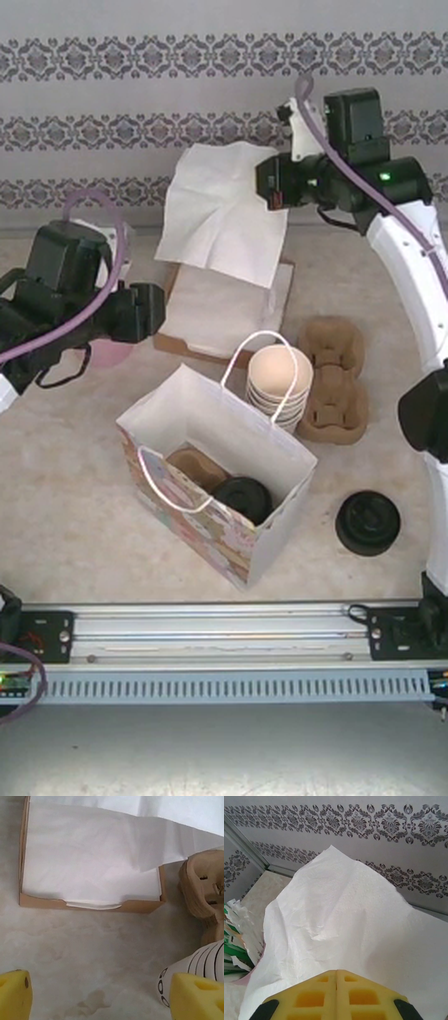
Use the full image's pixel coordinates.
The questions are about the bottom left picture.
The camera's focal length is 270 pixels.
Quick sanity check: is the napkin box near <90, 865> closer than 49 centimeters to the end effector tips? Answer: yes
